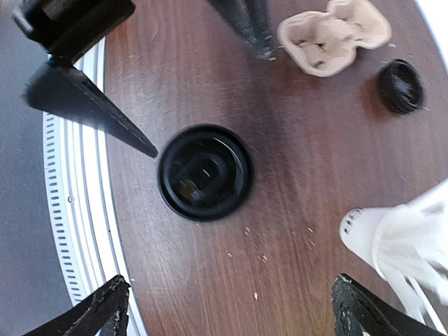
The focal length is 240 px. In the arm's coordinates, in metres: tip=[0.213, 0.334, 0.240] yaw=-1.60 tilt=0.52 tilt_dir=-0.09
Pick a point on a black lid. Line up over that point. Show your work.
Black lid: at (206, 167)
Where the gripper would land: (225, 224)
Offset right in the image ≈ -0.016 m
Offset up in the image ≈ 0.066 m
Image right, in the arm's axes = (cos(yaw), sin(yaw)) = (cos(-1.60), sin(-1.60)) = (-0.029, -1.000)
Image up, in the arm's axes = (-sin(yaw), cos(yaw)) = (1.000, -0.029)
Move = offset right × image right + offset up × image up = -0.016 × (-0.029, -1.000) + 0.066 × (1.000, -0.029) = (0.066, 0.014) m
New position = tip + move = (0.213, 0.334) + (0.066, 0.014) = (0.279, 0.348) m
Length of the move = √(0.066² + 0.014²) = 0.067 m
Lined up to begin with (within 0.02 m)? 0.067 ≥ 0.02, so no
